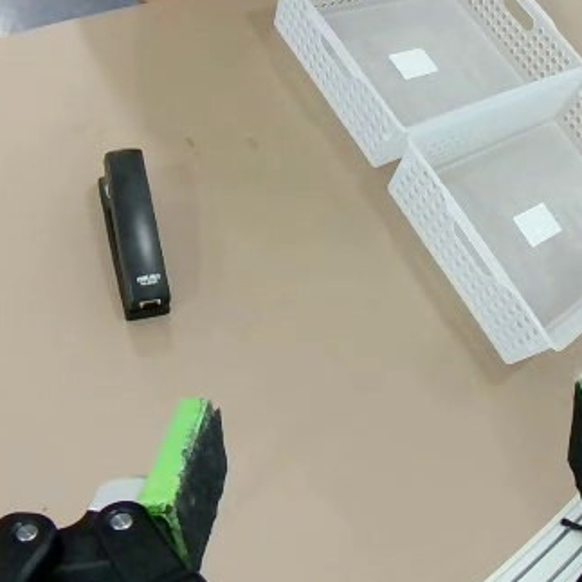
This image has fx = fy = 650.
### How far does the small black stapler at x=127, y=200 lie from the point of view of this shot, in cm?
Roughly 42.7cm from the viewpoint.

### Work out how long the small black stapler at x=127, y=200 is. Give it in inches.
4.7in or so.

